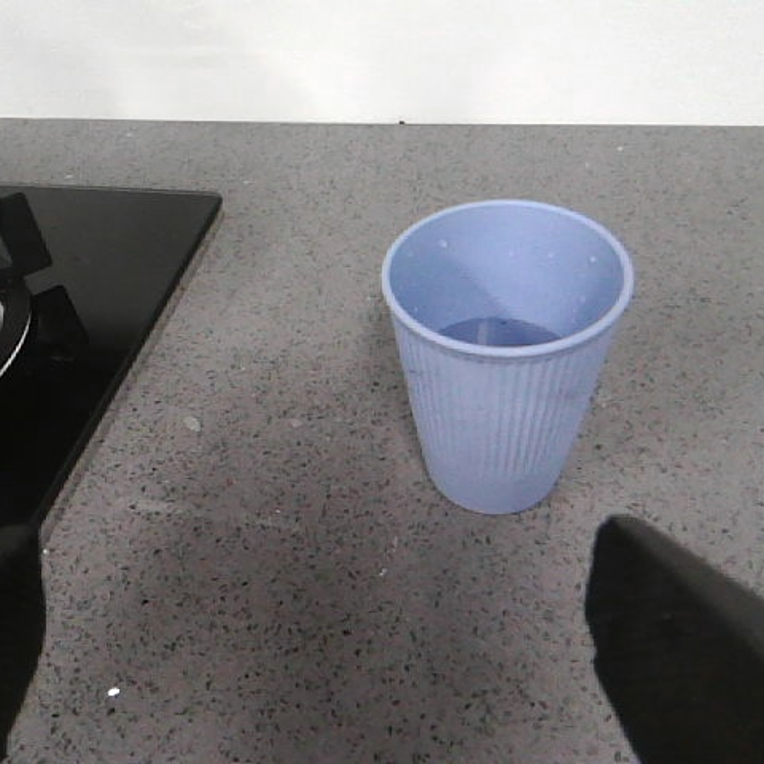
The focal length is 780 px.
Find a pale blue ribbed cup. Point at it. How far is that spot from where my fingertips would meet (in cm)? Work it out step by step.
Where the fingertips would meet: pixel (328, 577), depth: about 11.7 cm
Pale blue ribbed cup: pixel (506, 293), depth: about 30.1 cm
Ahead = object depth - fingertip depth = 30.1 - 11.7 = 18.4 cm
Right of the fingertips: about 7.0 cm
Down from the fingertips: about -6.0 cm
Distance = sqrt(ahead^2 + right^2 + down^2) = sqrt(18.4^2 + 7.0^2 + (-6.0)^2) = 20.6 cm
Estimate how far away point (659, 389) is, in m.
0.357
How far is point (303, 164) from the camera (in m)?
0.528
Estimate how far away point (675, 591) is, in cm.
9.0
